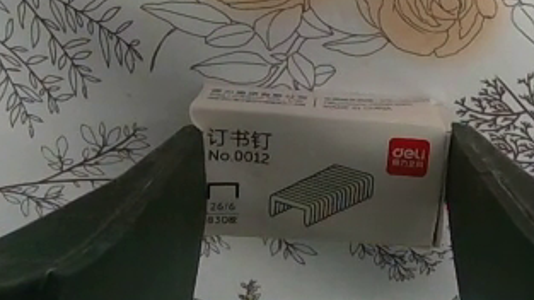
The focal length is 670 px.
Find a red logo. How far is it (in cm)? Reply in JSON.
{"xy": [408, 152], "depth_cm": 14.0}
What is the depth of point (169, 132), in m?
0.158
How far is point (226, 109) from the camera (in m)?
0.140
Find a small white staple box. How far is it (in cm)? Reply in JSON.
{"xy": [302, 164], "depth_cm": 14.2}
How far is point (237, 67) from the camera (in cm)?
15.2
